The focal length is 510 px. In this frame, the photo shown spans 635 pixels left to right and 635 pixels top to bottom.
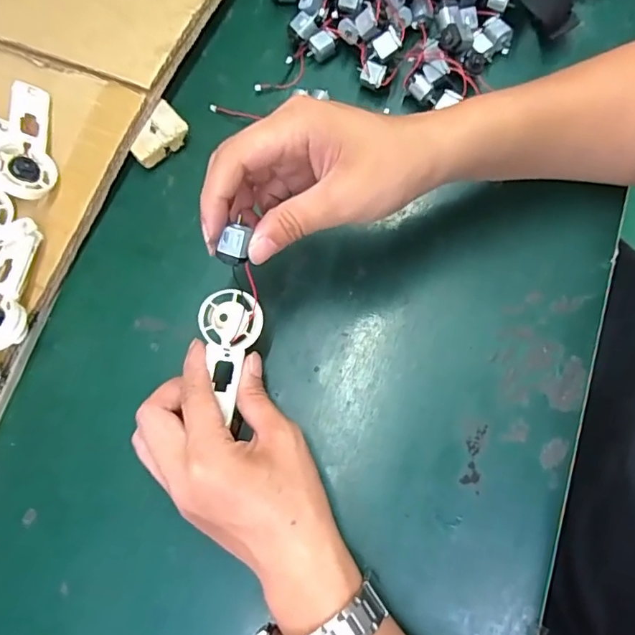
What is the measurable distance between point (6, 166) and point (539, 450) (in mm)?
430

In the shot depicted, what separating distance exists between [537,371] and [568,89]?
0.184m

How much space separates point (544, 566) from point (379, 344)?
0.186 metres

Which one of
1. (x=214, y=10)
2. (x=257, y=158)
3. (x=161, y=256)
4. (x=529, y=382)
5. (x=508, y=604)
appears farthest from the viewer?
(x=214, y=10)

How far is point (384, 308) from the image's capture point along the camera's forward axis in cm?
38.0

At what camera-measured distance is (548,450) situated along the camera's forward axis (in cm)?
33.9

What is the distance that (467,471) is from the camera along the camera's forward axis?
340mm

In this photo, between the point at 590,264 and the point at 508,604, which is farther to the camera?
the point at 590,264

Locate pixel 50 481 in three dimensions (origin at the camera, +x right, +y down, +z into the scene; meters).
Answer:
(-0.186, 0.115, 0.364)

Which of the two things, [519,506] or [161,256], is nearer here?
[519,506]

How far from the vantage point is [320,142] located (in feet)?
0.929

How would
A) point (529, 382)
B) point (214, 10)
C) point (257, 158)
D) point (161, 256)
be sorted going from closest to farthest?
point (257, 158)
point (529, 382)
point (161, 256)
point (214, 10)

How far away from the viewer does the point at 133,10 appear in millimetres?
444

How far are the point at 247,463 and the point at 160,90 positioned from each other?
31.5 centimetres

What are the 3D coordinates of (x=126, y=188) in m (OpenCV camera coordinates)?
(-0.150, -0.101, 0.425)

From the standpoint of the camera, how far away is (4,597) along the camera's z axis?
343 millimetres

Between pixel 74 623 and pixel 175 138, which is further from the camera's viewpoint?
pixel 175 138

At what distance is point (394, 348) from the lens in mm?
371

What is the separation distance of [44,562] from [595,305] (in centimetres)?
42.8

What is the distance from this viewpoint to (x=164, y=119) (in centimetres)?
43.2

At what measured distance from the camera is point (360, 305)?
0.384 meters

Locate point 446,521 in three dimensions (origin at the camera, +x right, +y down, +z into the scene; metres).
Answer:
(0.087, 0.138, 0.332)

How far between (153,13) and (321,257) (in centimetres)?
24.5
